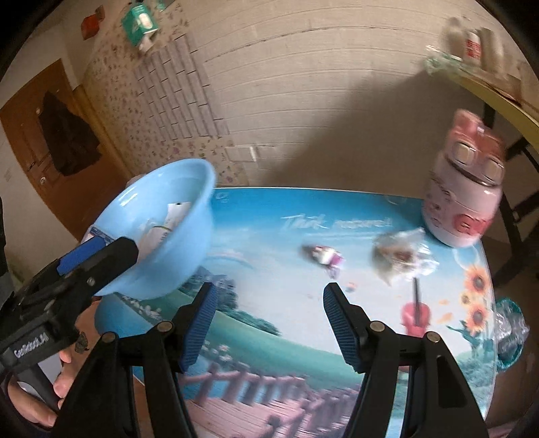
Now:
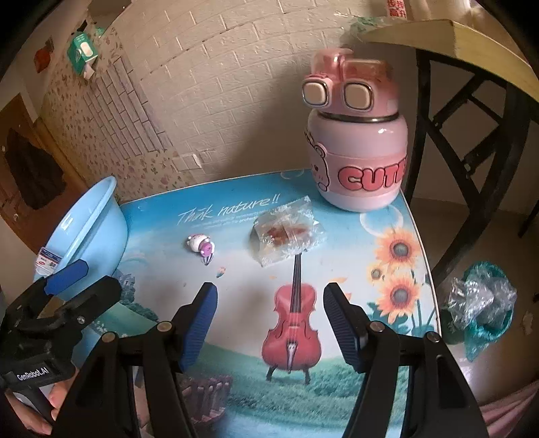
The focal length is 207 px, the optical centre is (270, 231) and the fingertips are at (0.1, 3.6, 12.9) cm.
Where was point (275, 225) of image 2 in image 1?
[403, 250]
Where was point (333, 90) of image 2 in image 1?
[477, 157]
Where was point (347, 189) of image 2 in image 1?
[457, 230]
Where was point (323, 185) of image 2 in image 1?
[438, 222]
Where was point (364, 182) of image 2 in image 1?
[470, 228]
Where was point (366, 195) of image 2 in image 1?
[466, 237]
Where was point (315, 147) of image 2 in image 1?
[443, 192]
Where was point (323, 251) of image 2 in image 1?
[432, 277]
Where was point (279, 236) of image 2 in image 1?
[407, 261]
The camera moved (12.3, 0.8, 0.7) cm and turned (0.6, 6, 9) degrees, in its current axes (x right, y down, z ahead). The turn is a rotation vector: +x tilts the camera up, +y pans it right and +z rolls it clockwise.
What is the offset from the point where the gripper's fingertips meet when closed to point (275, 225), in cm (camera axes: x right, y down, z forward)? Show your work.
Match in image 1: (403, 250)
Lens distortion: too large to triangulate
Depth ≈ 20.2 cm
Right of the camera = (x - centre x) * depth / focal length = (275 - 270) * 20.2 / 207 = 0.5 cm
Down from the camera = (y - centre y) * depth / focal length = (225 - 231) * 20.2 / 207 = -0.6 cm
From the fingertips = (right, down, depth) - fingertips = (0.5, -0.6, 20.2) - (0.1, 3.6, 12.9) = (0.4, -4.2, 7.3) cm
Between the fingers? no
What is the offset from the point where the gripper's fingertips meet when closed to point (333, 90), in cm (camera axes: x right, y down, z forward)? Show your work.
Match in image 1: (477, 157)
Lens distortion: too large to triangulate
Depth ≈ 12.2 cm
Right of the camera ≈ 4.7 cm
Down from the camera ≈ -10.5 cm
From the fingertips = (right, down, depth) - fingertips = (4.7, -10.5, 12.2) - (0.1, 3.6, 12.9) = (4.6, -14.1, -0.7) cm
Between the fingers? no
